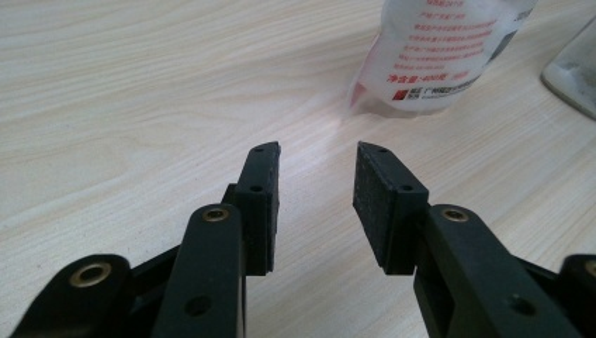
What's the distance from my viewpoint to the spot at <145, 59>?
roughly 20.3 cm
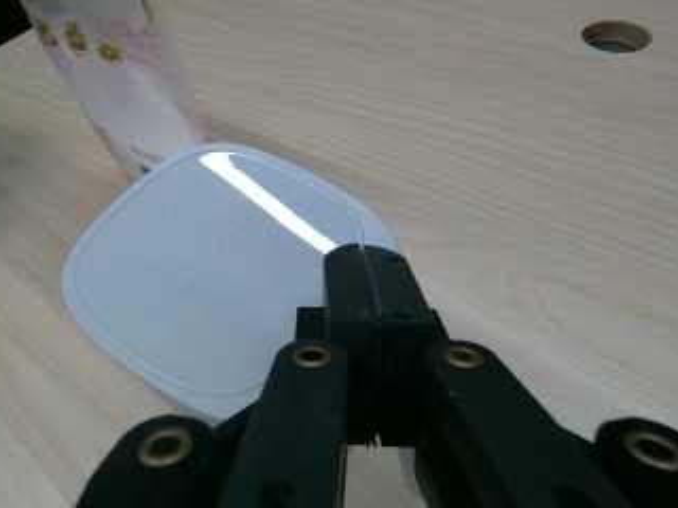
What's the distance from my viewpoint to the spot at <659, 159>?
roughly 29.0 cm
